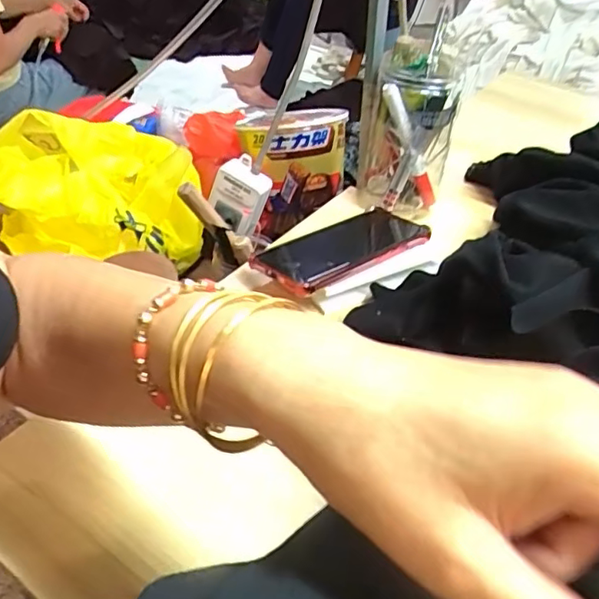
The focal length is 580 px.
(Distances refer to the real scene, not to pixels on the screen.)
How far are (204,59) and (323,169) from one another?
205.6cm

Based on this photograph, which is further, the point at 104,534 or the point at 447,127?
the point at 447,127

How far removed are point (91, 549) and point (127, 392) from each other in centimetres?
13.4

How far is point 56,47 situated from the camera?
1.609 m

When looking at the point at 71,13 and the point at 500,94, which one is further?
the point at 71,13

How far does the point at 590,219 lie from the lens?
1.577 feet

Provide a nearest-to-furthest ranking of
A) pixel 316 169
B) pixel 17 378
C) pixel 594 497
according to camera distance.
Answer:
pixel 594 497 < pixel 17 378 < pixel 316 169

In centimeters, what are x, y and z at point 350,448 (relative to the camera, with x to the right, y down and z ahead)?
(1.4, 4.2, 16.3)

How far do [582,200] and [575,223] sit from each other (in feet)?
0.078

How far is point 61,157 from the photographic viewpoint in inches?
27.56

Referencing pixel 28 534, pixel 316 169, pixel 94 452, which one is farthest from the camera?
pixel 316 169

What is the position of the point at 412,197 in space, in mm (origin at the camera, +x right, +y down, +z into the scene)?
(123, -111, 633)

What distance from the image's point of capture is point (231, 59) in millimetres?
2532

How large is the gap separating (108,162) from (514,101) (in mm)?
610

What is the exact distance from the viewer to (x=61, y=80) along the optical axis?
1.626 meters

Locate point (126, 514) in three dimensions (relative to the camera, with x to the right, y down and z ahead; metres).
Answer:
(-0.104, 0.130, 0.348)

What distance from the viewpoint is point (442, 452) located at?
154mm

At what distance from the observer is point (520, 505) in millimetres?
151

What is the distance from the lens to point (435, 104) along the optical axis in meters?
0.536

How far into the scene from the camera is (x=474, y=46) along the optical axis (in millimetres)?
2019

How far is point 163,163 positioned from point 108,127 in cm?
8.2

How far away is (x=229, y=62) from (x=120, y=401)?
2539 mm

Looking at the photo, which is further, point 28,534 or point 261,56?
point 261,56
